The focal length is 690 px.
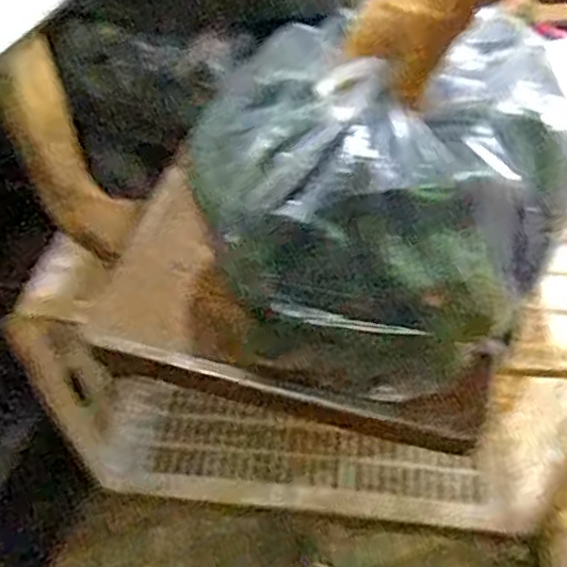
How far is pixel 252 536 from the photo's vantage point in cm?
96.4

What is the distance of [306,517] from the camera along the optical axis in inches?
38.50

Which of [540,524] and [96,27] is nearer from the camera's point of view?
[96,27]

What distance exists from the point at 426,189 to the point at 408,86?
9.6cm

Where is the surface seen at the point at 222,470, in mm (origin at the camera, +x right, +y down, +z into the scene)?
(-89, 271, 1017)

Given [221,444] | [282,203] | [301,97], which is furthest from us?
[221,444]

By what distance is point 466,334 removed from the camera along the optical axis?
1.598 feet

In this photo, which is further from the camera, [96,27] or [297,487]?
[297,487]

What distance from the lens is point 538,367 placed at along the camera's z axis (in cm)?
64.6

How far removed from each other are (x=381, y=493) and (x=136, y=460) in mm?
353

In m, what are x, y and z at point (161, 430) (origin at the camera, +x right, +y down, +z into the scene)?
(-0.186, 0.223, 1.066)

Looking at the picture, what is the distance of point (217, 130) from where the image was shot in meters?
0.556

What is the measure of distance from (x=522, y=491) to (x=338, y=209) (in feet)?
2.157

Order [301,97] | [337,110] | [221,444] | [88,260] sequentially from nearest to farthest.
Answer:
1. [337,110]
2. [301,97]
3. [88,260]
4. [221,444]

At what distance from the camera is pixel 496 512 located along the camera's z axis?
0.948m

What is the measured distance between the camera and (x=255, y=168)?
1.604 ft

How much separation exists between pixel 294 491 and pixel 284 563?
93 mm

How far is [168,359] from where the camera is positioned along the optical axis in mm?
561

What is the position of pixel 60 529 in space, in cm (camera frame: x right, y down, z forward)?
(-30.1, 33.0, 94.8)

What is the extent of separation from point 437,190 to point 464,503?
661 mm

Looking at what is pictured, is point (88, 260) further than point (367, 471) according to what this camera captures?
No

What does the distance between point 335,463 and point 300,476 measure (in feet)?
0.180

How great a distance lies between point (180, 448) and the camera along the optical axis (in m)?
1.043
